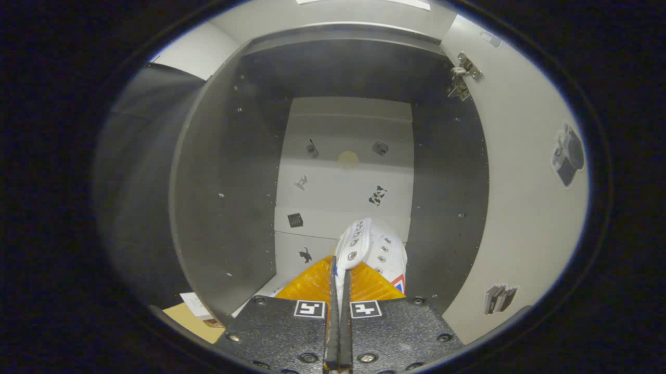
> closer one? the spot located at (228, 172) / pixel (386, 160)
spot located at (228, 172)
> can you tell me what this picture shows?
it's a fisheye view from a gripper with orange-yellow pieces and square black-and-white markers, holding a white item with dark markings over a pale panel dotted with small dark pictures, with dark and light walls around it.
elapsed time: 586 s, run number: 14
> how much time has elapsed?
586 seconds have elapsed.
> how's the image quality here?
it's a bit soft and low-res, with strong fisheye distortion and dark corners.
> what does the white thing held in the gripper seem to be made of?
it looks like some kind of soft fabric, though it's hard to be certain.
